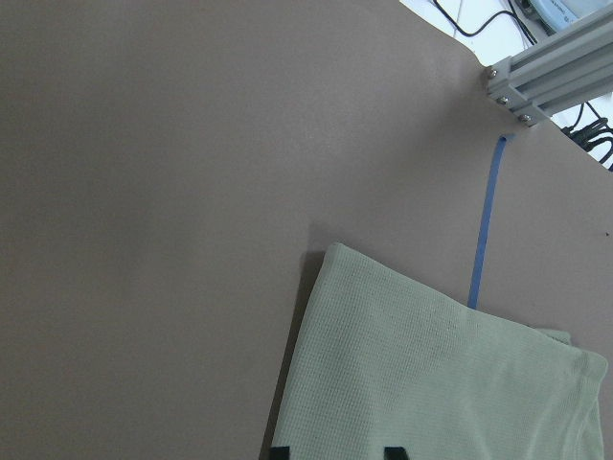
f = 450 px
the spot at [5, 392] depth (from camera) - 20.4 cm
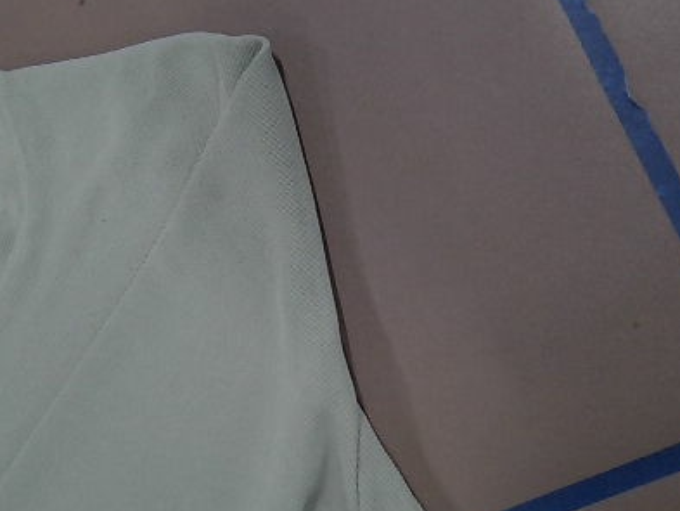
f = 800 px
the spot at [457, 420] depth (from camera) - 33.3 cm
